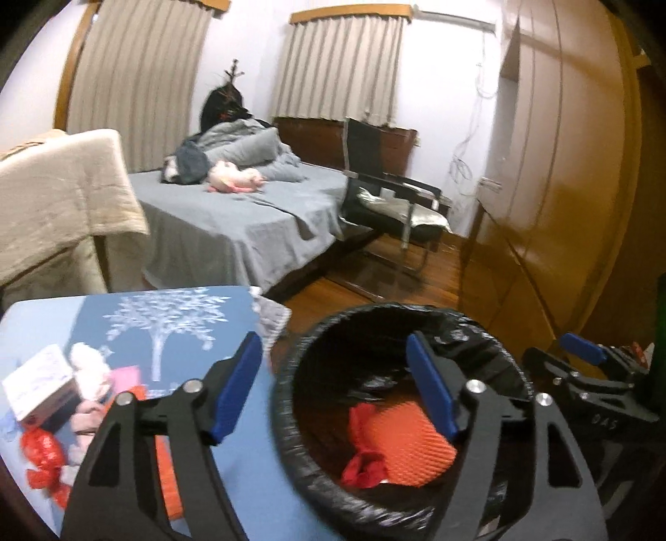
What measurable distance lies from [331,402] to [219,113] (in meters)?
3.13

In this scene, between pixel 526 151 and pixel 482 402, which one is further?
pixel 526 151

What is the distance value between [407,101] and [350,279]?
1.97m

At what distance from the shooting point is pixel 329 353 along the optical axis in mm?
347

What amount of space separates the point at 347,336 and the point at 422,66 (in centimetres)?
281.8

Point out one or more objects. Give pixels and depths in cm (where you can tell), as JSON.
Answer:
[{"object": "small white carton", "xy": [39, 384]}, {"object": "pale tree", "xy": [166, 321], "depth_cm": 30.6}]

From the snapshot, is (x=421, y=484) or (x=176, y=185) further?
(x=176, y=185)

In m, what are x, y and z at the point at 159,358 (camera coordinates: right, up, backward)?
(-0.216, -0.105, -0.249)

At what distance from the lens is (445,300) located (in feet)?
4.94

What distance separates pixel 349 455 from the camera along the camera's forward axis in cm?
29.5

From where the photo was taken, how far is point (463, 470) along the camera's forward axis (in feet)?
0.14

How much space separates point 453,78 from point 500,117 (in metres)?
0.61

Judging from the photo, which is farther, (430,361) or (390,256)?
(390,256)

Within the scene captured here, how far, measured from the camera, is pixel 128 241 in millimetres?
499

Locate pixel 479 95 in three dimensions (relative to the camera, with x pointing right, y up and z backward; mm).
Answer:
(1424, 1752, -1760)

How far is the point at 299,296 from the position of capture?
1305 millimetres

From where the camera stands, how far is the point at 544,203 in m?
0.48

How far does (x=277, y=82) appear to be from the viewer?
8.201ft
